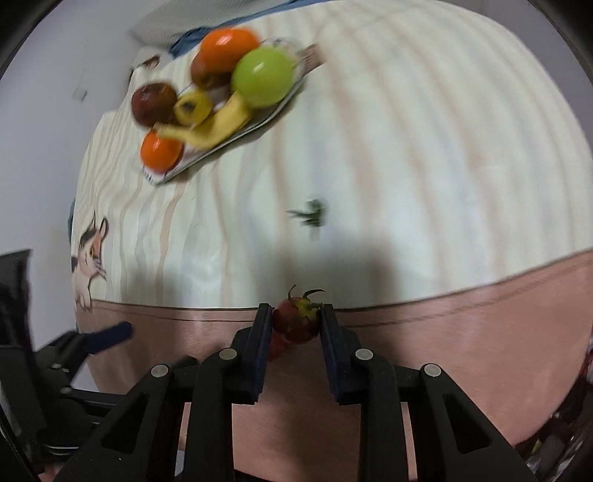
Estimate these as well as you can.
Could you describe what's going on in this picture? A black two-fingered gripper is holding a small red fruit that looks like a tomato, above a surface covered with a pale striped cloth that has a brownish-pink border. Farther back is a tray of assorted fruit, including a banana and some round orange and green ones. A small green sprig-like thing lies on the cloth between them.
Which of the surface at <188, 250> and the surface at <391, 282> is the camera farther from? the surface at <188, 250>
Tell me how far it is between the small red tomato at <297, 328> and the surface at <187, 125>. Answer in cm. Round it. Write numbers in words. twenty-two centimetres
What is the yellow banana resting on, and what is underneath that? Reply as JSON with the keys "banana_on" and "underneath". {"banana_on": "a tray or plate", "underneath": "a pale striped cloth"}
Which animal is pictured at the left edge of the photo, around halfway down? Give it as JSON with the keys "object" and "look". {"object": "a cartoon-like animal figure", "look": "pale and pinkish with upright ears and dark markings on its head"}
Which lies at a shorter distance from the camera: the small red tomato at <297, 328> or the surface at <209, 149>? the small red tomato at <297, 328>
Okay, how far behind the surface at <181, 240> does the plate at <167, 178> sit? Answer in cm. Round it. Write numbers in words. four centimetres
